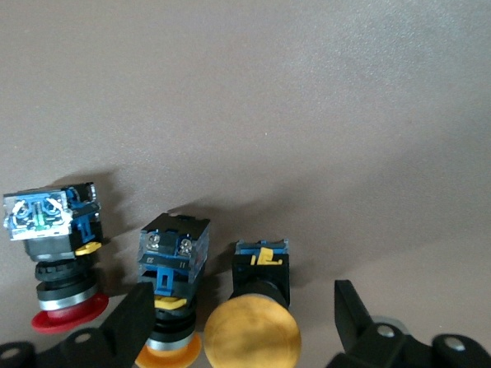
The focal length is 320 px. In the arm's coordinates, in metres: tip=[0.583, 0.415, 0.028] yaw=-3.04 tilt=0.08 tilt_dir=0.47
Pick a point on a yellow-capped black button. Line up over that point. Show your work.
Yellow-capped black button: pixel (251, 327)
Going straight down, the gripper lands at: (244, 287)
Offset right in the picture: about 0.009 m
Offset up in the picture: about 0.007 m (as if seen from straight overhead; perspective puts the point's pixel below the landing spot)
Picture right, in the arm's axes = (cos(yaw), sin(yaw)) = (cos(-3.04), sin(-3.04)) = (-0.995, -0.101)
Picture up, in the arm's axes = (-sin(yaw), cos(yaw)) = (0.101, -0.995)
Move = offset right * picture right + offset up * picture up = 0.009 * (-0.995, -0.101) + 0.007 * (0.101, -0.995) = (-0.008, -0.008) m
Target = tip + move = (0.583, 0.415) + (-0.008, -0.008) = (0.575, 0.407) m
Distance to move = sqrt((-0.008)^2 + (-0.008)^2) = 0.011 m
Already lined up (within 0.02 m)? 0.011 < 0.02, so yes
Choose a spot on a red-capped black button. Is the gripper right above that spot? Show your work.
Red-capped black button: pixel (54, 260)
Going straight down, the gripper lands at: (244, 287)
Offset right in the picture: about -0.101 m
Offset up in the picture: about 0.013 m
Picture right, in the arm's axes = (cos(yaw), sin(yaw)) = (cos(-3.04), sin(-3.04)) = (-0.995, -0.101)
Picture up, in the arm's axes = (-sin(yaw), cos(yaw)) = (0.101, -0.995)
Move = offset right * picture right + offset up * picture up = -0.101 * (-0.995, -0.101) + 0.013 * (0.101, -0.995) = (0.102, -0.003) m
Target = tip + move = (0.583, 0.415) + (0.102, -0.003) = (0.685, 0.412) m
Distance to move = sqrt(0.102^2 + (-0.003)^2) = 0.102 m
Lined up (within 0.02 m)? 0.102 >= 0.02, so no
